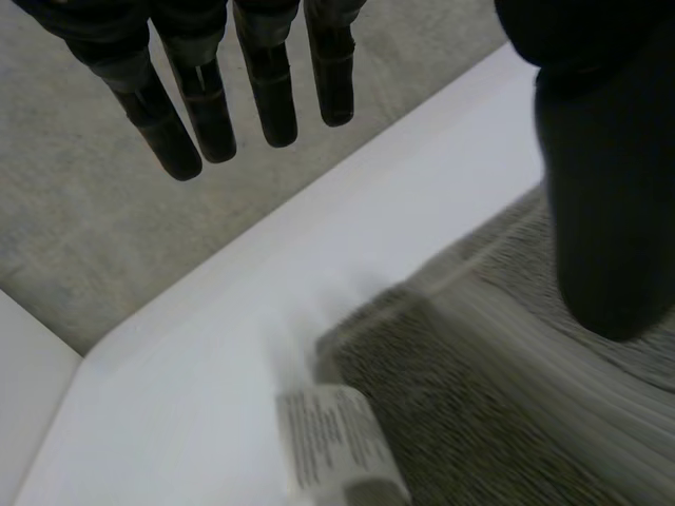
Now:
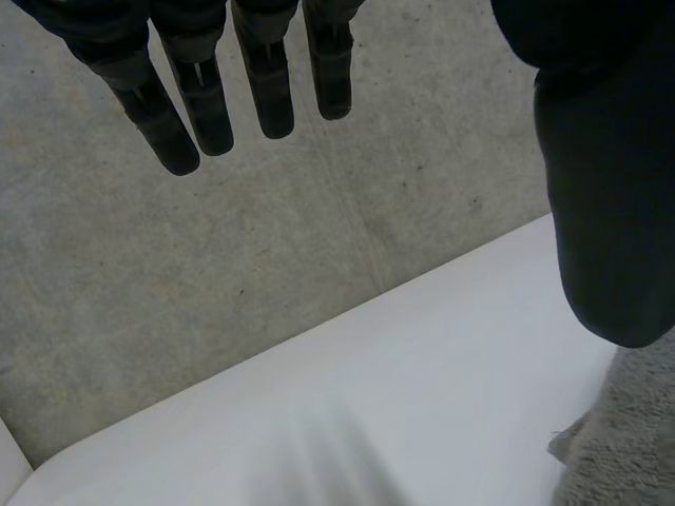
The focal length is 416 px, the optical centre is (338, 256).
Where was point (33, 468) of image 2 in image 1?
[82, 356]
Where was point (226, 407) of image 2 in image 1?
[260, 257]
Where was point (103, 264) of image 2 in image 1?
[82, 136]
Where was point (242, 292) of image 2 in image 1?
[243, 145]
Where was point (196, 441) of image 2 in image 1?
[240, 290]
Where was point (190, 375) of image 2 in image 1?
[210, 243]
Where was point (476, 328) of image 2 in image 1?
[521, 113]
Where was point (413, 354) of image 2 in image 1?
[456, 155]
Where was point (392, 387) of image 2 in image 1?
[443, 186]
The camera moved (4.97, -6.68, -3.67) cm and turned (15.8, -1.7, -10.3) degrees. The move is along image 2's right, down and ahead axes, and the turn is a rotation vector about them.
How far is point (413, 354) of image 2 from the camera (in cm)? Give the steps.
Match in image 1: (456, 155)
Lens distortion: small
With the camera's turn undone = (456, 155) rotated by (-15.8, 1.7, 10.3) degrees = (473, 294)
Disparity in x = 473 - 413 = 60 px
Pixels from centre = 473 - 338 = 135 px
Depth = (focal length * move right - pixels from centre * move ahead) / disparity = (416 * 4.97 - 135 * (-3.67)) / 60 = (2067.52 - (-495.45)) / 60 = 2562.97 / 60 = 42.7 cm
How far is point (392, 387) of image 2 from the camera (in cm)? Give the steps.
Match in image 1: (443, 186)
Lens distortion: small
With the camera's turn undone = (443, 186) rotated by (-15.8, 1.7, 10.3) degrees = (457, 322)
Disparity in x = 457 - 392 = 65 px
Pixels from centre = 457 - 338 = 119 px
Depth = (focal length * move right - pixels from centre * move ahead) / disparity = (416 * 4.97 - 119 * (-3.67)) / 65 = (2067.52 - (-436.73)) / 65 = 2504.25 / 65 = 38.5 cm
